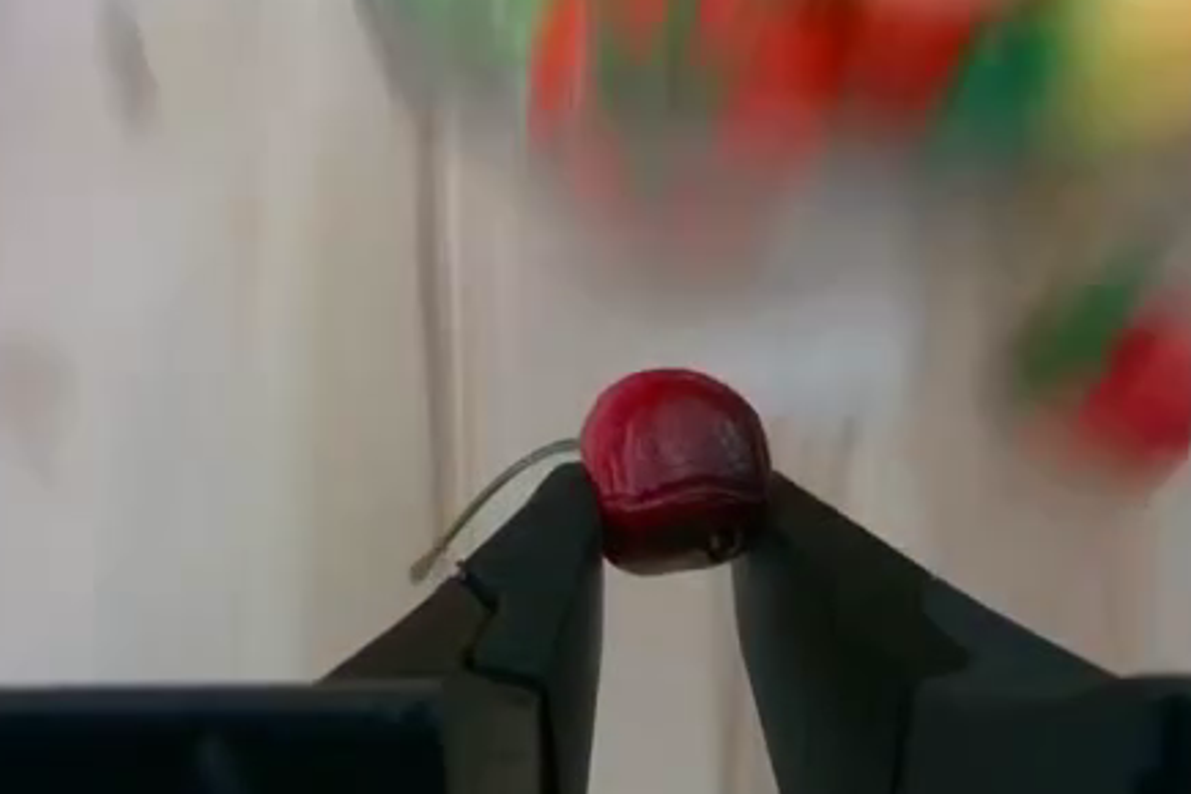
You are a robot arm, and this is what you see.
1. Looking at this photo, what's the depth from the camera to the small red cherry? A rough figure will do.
roughly 9 centimeters
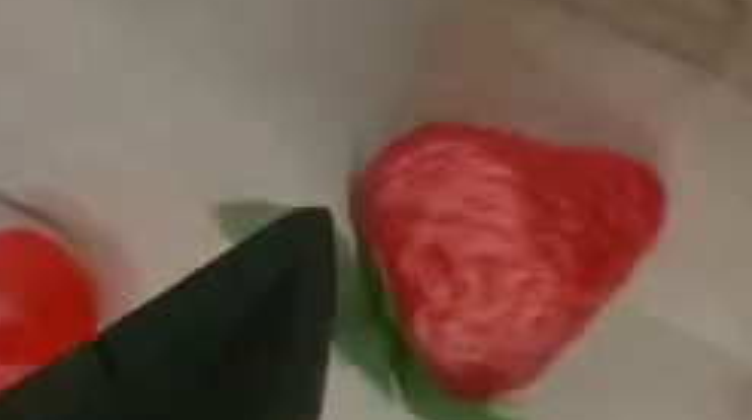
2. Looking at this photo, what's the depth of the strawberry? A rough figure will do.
roughly 11 centimeters
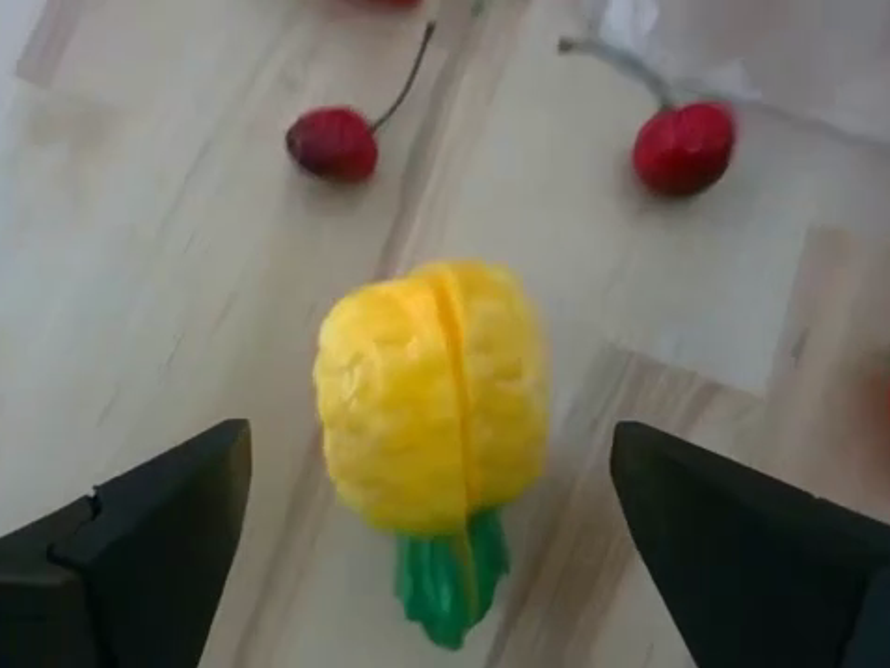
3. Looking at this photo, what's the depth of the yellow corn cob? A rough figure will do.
roughly 11 centimeters
